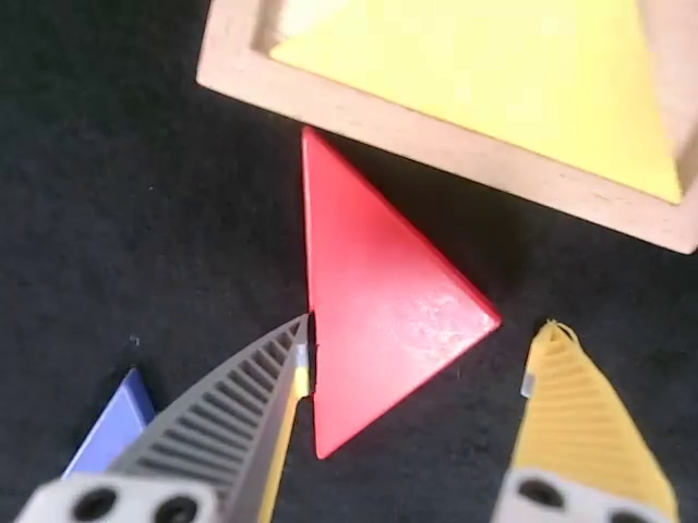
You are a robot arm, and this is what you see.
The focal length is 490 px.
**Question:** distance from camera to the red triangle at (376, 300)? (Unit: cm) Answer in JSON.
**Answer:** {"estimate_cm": 12.2}

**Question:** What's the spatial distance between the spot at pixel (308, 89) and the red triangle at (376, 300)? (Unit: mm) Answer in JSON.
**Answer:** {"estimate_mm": 52}

